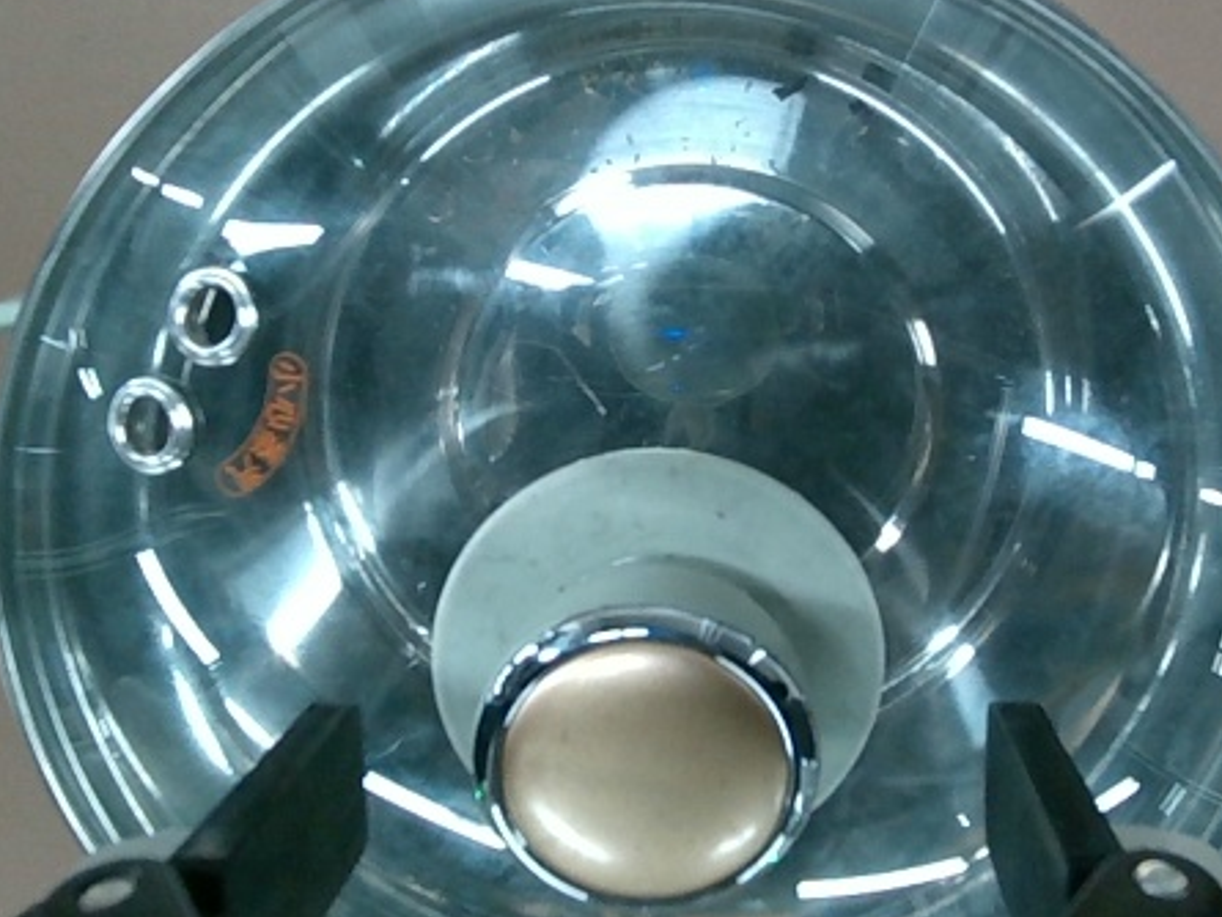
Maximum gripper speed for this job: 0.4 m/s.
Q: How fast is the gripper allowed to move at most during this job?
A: The gripper may move at up to 0.4 m/s.
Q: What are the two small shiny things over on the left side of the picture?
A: Two small metal rings
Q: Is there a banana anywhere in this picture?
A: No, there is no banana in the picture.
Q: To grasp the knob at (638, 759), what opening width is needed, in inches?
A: Approximately 3 inches.
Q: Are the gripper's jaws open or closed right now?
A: Open
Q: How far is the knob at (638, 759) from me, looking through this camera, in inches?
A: About 6 inches.
